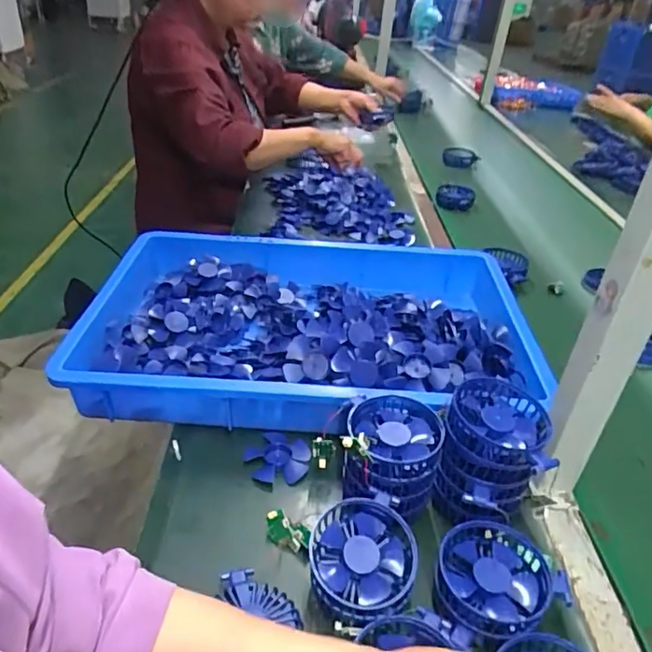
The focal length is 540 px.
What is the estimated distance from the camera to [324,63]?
1.98m

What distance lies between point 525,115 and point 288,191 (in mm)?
1362

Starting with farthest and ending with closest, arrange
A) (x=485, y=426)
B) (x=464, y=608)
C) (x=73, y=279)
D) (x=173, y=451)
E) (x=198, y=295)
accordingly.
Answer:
(x=73, y=279), (x=198, y=295), (x=173, y=451), (x=485, y=426), (x=464, y=608)

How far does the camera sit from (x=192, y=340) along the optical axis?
0.72 meters

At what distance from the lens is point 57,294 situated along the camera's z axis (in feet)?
6.33

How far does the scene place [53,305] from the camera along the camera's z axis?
1.93 m

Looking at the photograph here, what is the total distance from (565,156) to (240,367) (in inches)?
73.66

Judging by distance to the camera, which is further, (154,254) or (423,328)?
(154,254)

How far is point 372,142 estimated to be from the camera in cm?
149.6

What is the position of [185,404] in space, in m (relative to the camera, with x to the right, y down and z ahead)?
(-0.160, 0.090, 0.605)

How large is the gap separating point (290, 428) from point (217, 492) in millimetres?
108

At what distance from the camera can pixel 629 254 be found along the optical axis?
1.485 ft

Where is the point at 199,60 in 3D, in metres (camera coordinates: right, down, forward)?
(-0.284, -0.593, 1.207)

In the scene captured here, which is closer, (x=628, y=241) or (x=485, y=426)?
(x=628, y=241)

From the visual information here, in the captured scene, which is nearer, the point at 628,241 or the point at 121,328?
the point at 628,241

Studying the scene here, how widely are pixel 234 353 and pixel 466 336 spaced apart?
0.30 metres

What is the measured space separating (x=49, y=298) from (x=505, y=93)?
190.7 cm

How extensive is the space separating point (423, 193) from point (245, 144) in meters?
0.45

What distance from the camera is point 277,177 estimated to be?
1.27 metres

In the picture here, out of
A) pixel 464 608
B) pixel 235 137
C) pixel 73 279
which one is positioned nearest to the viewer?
pixel 464 608

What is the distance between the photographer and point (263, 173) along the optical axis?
49.92 inches

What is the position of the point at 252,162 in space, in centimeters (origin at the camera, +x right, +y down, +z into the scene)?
(-17.4, -38.7, 127.8)

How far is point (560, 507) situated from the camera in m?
0.56
